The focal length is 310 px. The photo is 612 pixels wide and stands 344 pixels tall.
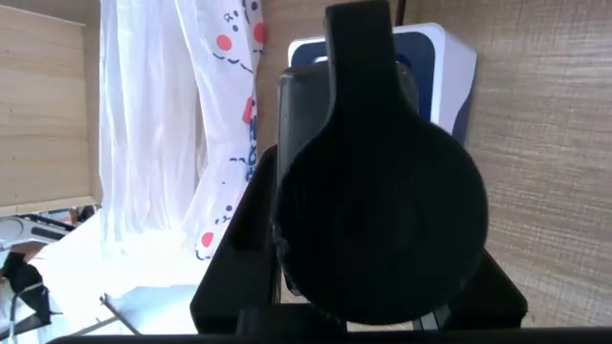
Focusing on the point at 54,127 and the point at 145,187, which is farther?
the point at 54,127

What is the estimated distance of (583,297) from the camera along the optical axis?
17.1 cm

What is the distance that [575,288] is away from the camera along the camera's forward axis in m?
0.173

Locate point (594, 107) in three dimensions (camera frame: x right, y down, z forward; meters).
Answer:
(0.154, -0.033, 0.166)

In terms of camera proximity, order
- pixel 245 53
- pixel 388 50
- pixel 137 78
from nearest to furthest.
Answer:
pixel 388 50
pixel 245 53
pixel 137 78

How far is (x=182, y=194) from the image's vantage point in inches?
13.88

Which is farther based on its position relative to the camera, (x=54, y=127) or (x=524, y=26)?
(x=54, y=127)

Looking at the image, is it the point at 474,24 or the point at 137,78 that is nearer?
the point at 474,24

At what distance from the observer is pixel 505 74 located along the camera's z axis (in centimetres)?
18.9

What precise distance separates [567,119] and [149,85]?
33.9cm

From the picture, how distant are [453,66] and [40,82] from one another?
64.7 centimetres

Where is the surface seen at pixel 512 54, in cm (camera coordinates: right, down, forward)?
(12.4, -6.9, 18.7)

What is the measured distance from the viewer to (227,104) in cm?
23.5

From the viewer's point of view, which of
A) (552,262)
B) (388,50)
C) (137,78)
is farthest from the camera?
(137,78)

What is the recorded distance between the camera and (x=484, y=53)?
0.195 m

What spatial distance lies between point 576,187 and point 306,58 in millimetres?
173

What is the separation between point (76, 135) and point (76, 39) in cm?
17.2

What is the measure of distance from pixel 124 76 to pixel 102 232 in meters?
0.165

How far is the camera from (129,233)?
0.346 metres

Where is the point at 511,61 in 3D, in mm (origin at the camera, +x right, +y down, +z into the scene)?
(124, -66, 187)

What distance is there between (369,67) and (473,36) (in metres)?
0.180

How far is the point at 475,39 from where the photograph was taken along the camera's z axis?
19.8cm

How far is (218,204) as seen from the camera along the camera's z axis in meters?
0.253
